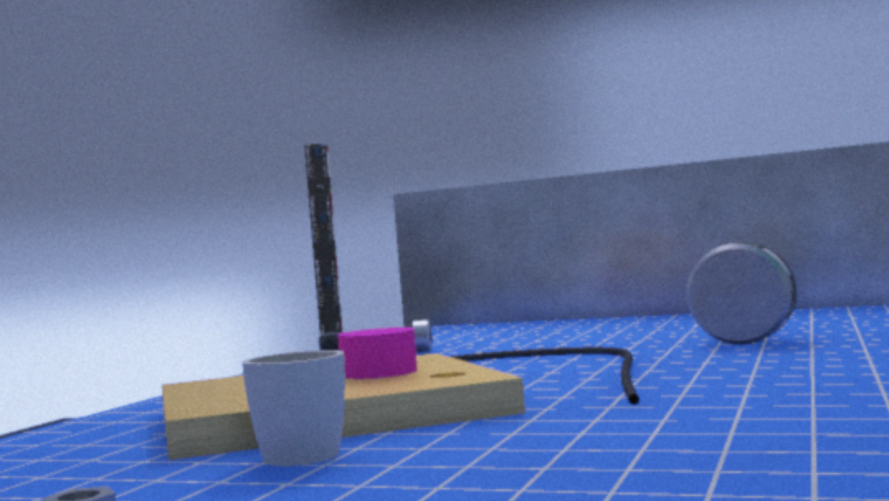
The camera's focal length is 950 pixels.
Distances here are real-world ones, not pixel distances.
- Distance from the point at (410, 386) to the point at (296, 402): 4 in
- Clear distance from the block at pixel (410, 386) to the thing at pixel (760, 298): 9 in
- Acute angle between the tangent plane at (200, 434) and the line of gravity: 0 deg
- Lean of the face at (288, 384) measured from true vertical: 3 deg
